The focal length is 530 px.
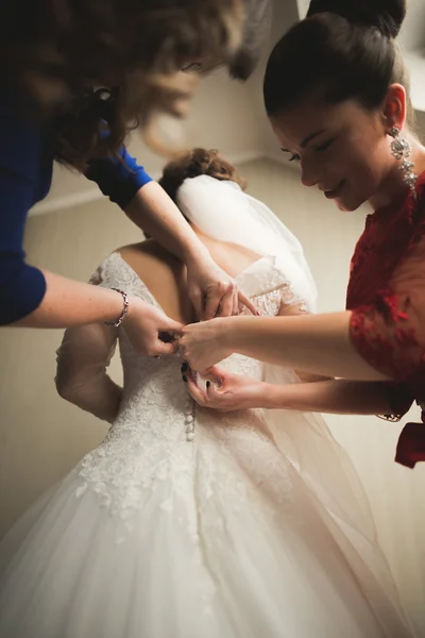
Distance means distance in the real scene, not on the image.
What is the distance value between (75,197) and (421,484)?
1521 millimetres

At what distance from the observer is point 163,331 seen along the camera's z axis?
2.85ft

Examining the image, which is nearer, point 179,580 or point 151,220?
point 179,580

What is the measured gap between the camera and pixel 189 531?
72cm

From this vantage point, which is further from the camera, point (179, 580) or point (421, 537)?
point (421, 537)

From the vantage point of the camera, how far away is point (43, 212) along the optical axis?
1978mm

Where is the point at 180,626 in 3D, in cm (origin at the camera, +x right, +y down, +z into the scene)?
(-4, 36, 62)

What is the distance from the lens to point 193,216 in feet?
3.69

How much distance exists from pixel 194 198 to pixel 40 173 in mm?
546

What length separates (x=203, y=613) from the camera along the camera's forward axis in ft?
2.07

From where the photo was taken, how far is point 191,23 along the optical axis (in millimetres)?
535

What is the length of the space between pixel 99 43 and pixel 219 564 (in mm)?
625

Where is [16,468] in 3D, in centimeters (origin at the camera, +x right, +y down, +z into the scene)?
(-58, 44, 157)

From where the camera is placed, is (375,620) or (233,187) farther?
(233,187)

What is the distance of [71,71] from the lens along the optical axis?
0.53m

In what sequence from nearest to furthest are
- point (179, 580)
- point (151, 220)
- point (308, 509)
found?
point (179, 580), point (308, 509), point (151, 220)

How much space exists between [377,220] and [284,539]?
50cm

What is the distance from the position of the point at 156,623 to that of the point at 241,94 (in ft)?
5.13

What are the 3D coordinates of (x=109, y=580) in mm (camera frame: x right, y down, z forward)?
(-132, 335, 680)

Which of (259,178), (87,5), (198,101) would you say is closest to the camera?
(87,5)

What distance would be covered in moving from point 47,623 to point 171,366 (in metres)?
0.43

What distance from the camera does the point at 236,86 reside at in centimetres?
169

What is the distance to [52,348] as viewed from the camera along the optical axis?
1712 millimetres
